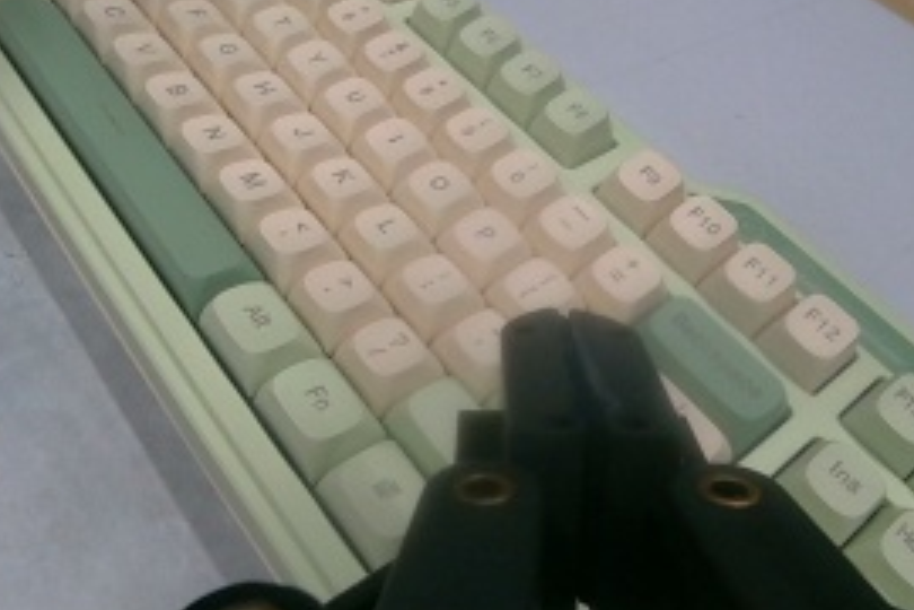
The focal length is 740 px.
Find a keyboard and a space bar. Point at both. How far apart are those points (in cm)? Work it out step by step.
Keyboard: at (336, 181), depth ≈ 17.8 cm
Space bar: at (187, 242), depth ≈ 16.1 cm
Offset in the image plane ≈ 3.4 cm
Depth offset = 17.8 - 16.1 = 1.7 cm
Distance = √(offset in the image plane² + depth offset²) = √(3.4² + 1.7²) = 3.8 cm
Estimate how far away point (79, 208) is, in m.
0.171
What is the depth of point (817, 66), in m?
0.317
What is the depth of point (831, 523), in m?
0.147
